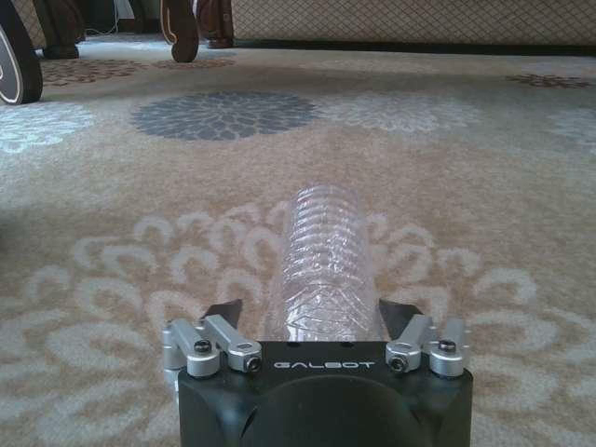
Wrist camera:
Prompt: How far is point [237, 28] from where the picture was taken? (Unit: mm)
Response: 1696

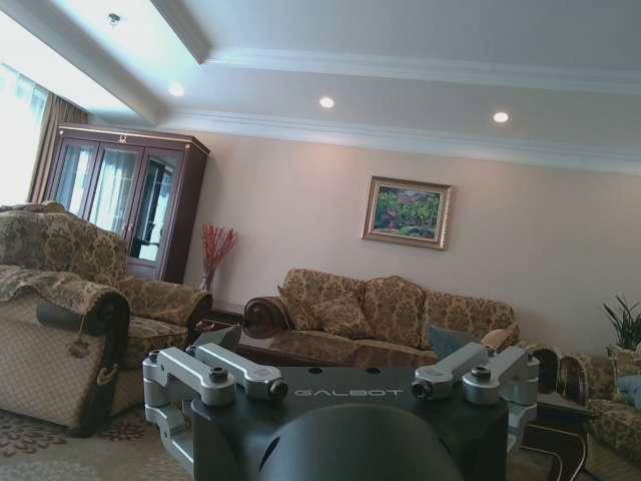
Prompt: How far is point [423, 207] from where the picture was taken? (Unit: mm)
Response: 3863

